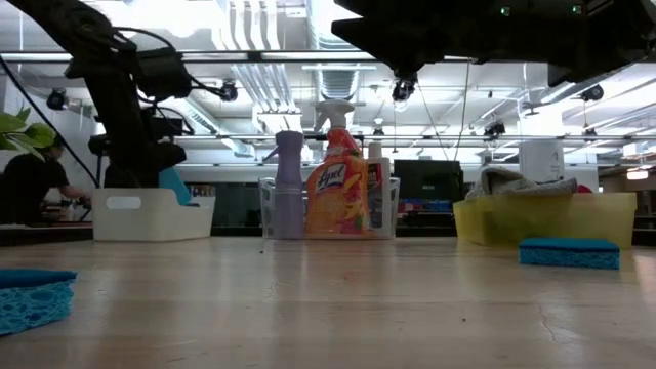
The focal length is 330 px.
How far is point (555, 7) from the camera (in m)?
0.267
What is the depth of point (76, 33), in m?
0.433
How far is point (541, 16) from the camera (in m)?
0.267
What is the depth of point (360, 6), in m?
0.253
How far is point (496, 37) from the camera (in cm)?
27.4
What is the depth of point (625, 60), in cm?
28.8
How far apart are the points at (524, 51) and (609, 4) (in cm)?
8.4
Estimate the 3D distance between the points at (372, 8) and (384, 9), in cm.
0.9
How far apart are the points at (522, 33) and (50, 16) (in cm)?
53.7
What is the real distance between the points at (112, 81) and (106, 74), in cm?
1.1
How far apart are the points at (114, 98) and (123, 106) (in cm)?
1.4
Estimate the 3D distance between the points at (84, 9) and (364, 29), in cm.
38.4
